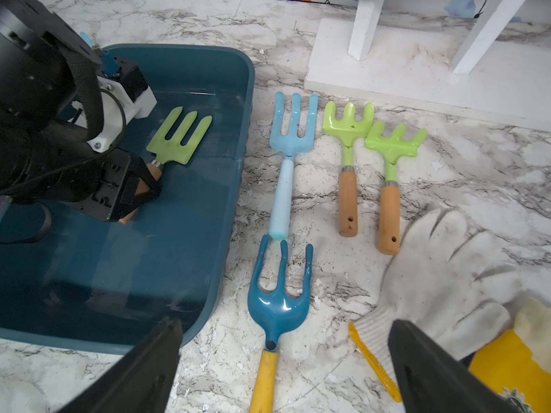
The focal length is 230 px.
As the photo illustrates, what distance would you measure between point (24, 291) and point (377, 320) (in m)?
0.387

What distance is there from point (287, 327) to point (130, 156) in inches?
9.02

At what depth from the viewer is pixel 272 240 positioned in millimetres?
296

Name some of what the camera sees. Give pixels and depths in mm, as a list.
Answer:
- storage box (107, 272): 285 mm
- dark-blue fork (277, 304): 260 mm

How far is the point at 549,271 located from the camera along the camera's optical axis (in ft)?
0.867

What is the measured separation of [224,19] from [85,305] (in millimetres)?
495

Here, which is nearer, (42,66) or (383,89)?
(42,66)

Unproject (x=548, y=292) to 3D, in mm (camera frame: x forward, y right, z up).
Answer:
(257, 308, -90)

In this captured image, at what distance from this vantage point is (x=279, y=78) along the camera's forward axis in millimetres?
391

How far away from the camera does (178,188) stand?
1.054ft

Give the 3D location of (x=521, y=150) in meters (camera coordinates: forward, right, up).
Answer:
(0.321, 0.348, 0.074)

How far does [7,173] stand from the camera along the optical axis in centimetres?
15.1

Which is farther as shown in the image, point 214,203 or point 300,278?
point 214,203

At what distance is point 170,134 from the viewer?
352 millimetres

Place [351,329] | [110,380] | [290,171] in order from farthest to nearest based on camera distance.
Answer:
[290,171]
[351,329]
[110,380]

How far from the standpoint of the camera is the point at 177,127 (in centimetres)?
35.7

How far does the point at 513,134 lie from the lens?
0.330m

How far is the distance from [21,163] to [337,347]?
305mm
